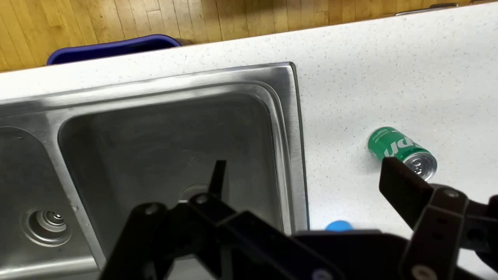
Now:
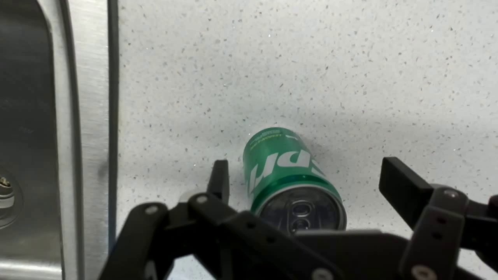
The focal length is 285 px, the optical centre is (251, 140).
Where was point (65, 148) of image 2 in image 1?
[284, 164]
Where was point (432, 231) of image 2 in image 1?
on the gripper
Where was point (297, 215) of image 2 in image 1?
[415, 165]
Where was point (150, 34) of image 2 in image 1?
[314, 103]
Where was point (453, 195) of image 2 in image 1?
on the gripper
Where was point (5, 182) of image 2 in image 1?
hidden
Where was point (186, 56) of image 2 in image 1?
[332, 108]
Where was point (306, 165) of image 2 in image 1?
[411, 144]
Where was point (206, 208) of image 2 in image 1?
on the gripper
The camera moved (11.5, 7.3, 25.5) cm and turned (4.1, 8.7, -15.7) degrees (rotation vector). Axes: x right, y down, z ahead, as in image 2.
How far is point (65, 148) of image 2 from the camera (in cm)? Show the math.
Same point in image 1: (284, 164)
Lens distortion: small
With the camera's turn undone = (284, 164) rotated by (-4.1, -8.7, 15.7) degrees = (231, 187)
Parallax in x = 231 - 65 = 166 px
Pixels from centre = 231 - 251 = -20 px
Depth = (focal length * move right - pixels from centre * move ahead) / parallax = (285 * 11.5 - (-20) * 25.5) / 166 = (3277.5 - (-510)) / 166 = 3787.5 / 166 = 22.8 cm
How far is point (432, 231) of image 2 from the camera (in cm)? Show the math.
Same point in image 1: it moves with the camera, so can't triangulate
Estimated depth ≈ 8.9 cm
